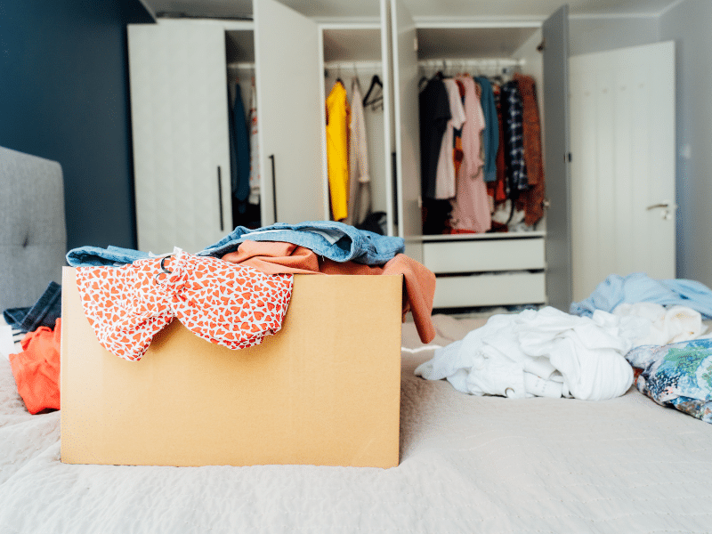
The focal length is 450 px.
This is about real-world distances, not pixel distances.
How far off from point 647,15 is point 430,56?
1.50 metres

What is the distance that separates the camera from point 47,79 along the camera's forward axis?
1.73 m

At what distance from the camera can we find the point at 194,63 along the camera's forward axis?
2482 mm

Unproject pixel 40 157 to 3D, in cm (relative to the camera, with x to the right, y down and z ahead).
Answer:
(-118, -41, 167)

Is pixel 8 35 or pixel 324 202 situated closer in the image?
pixel 8 35

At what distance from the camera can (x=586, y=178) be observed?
9.85 ft

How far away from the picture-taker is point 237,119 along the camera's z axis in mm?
2674

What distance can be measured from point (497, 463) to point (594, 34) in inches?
136

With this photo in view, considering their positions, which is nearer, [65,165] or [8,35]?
[8,35]

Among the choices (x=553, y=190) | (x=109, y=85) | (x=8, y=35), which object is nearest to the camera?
(x=8, y=35)

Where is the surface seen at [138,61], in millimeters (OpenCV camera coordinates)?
(-1207, -1137, 2473)

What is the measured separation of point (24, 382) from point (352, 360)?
2.27ft

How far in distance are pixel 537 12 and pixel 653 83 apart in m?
0.88

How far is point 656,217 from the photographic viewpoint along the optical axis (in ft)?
9.50

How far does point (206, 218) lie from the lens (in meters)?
2.52

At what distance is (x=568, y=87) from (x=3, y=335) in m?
2.81

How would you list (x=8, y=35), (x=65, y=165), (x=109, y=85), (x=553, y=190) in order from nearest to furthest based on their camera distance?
(x=8, y=35), (x=65, y=165), (x=109, y=85), (x=553, y=190)

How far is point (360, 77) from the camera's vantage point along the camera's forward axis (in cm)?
307

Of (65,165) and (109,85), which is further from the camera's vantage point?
(109,85)

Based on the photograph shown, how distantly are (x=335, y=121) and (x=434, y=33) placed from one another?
89 cm

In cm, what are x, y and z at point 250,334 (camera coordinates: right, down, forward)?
(-15, 10, 64)

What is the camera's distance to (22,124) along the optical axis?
1575mm

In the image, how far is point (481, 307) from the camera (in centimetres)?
301
